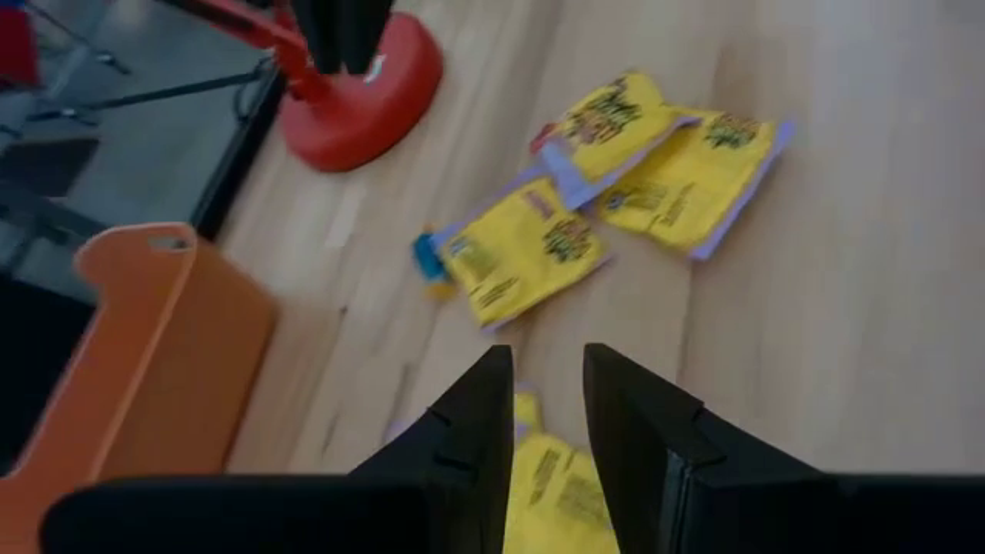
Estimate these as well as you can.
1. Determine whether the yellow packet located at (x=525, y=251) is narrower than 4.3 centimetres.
No.
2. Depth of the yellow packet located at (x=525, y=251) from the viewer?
27.0 centimetres.
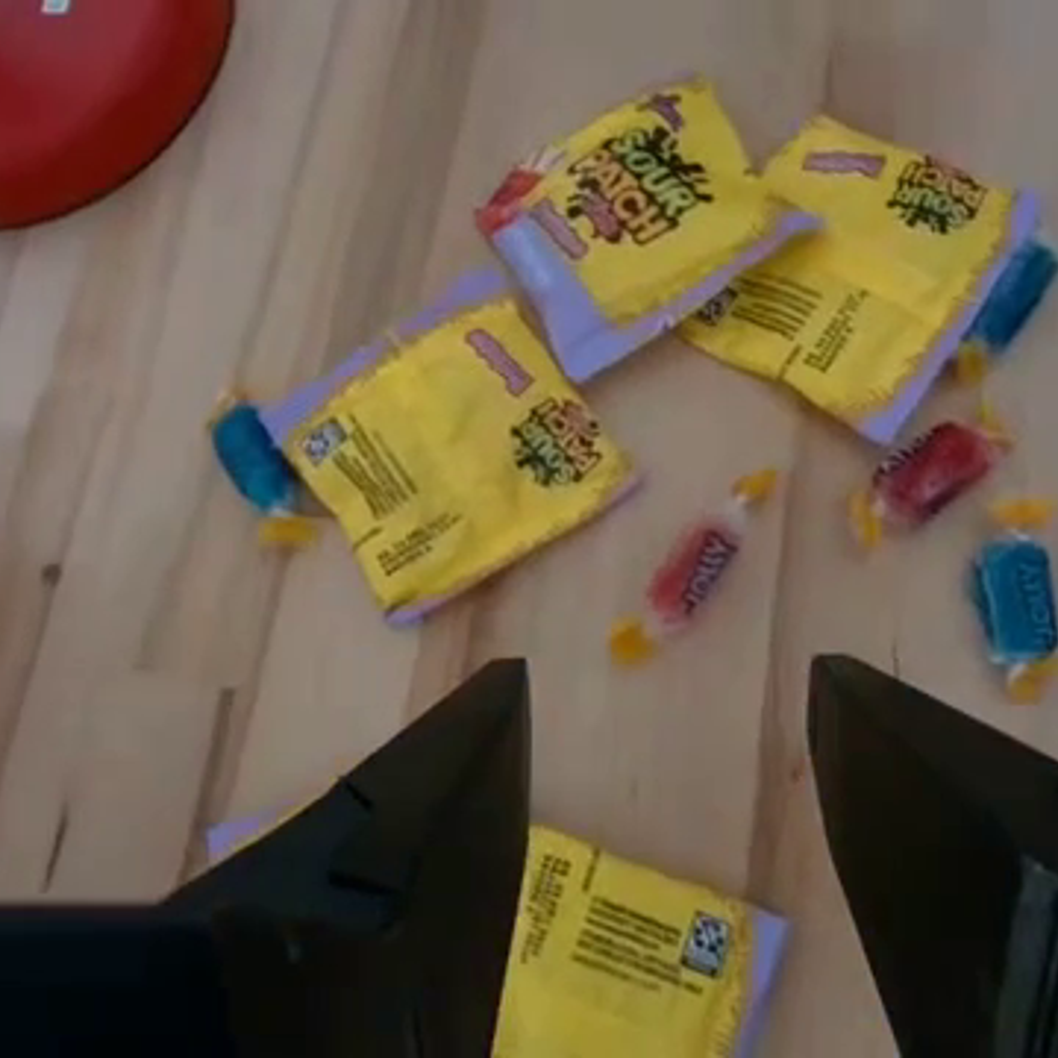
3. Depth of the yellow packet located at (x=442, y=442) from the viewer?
25.7 centimetres.
